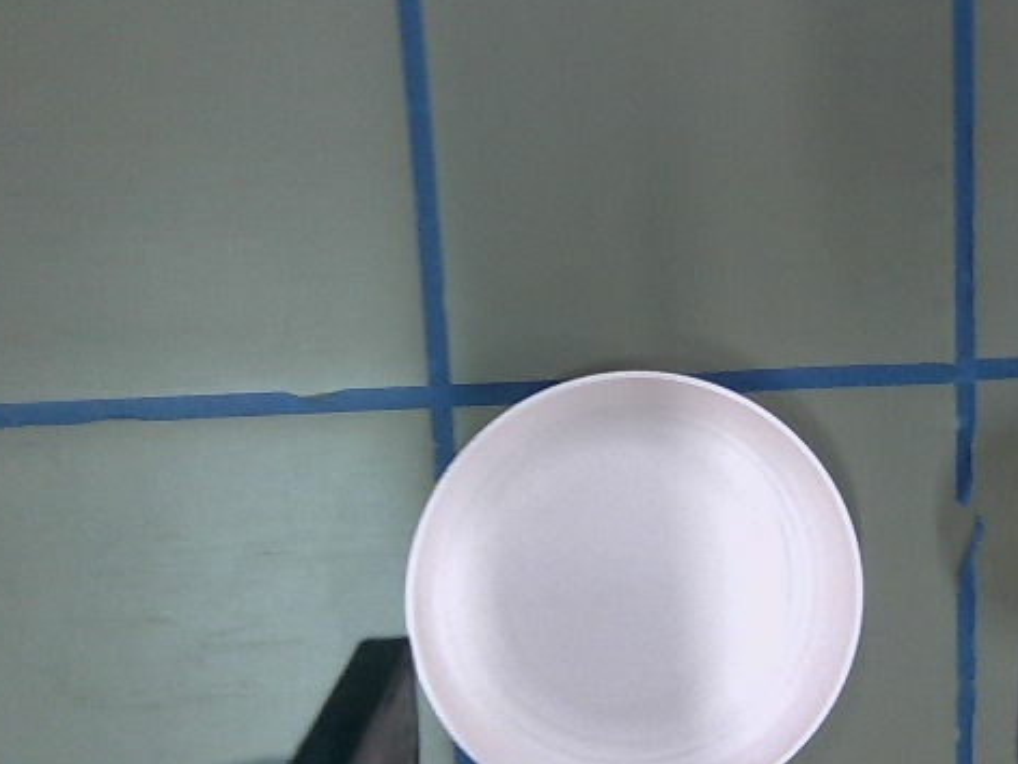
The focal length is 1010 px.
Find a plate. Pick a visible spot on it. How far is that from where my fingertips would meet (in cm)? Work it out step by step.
Where the fingertips would meet: at (715, 662), depth ≈ 15.9 cm
Plate: at (637, 592), depth ≈ 45.3 cm
Forward = object depth − fingertip depth = 45.3 − 15.9 = 29.4 cm
Right of the fingertips ≈ -1.4 cm
Down from the fingertips ≈ 4.0 cm
Distance = √(forward² + right² + down²) = √(29.4² + (-1.4)² + 4.0²) = 29.7 cm
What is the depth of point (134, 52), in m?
0.406
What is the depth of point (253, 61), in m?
0.412
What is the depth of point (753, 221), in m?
0.445
